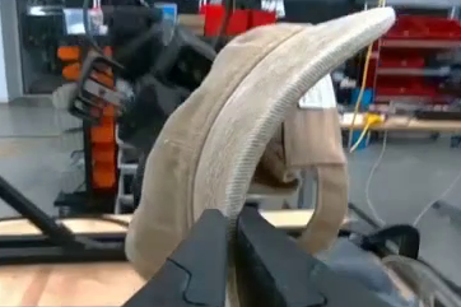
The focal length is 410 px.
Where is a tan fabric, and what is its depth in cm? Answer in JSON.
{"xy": [226, 144], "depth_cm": 11.5}
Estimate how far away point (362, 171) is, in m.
3.779
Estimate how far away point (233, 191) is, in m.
0.102
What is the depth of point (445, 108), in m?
2.502
